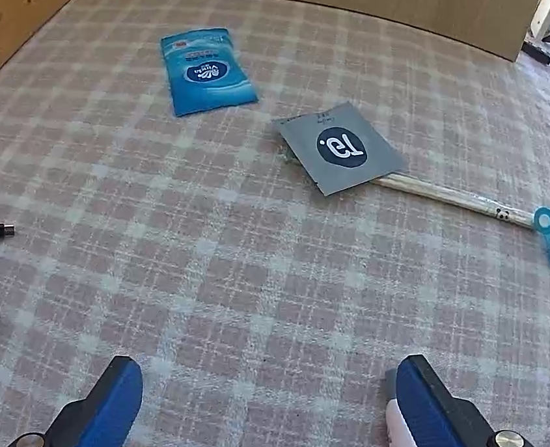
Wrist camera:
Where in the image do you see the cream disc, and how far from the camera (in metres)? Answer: I don't see any cream disc in this image.
What's the z-distance of the grey sachet seen at <340, 148> from the camera? Reply in plain English. Answer: 0.278 metres from the camera.
Judging from the image, how far is point <57, 377> from the blue wipes packet seen at <208, 73>? Reply in plain English. Answer: Roughly 0.259 metres.
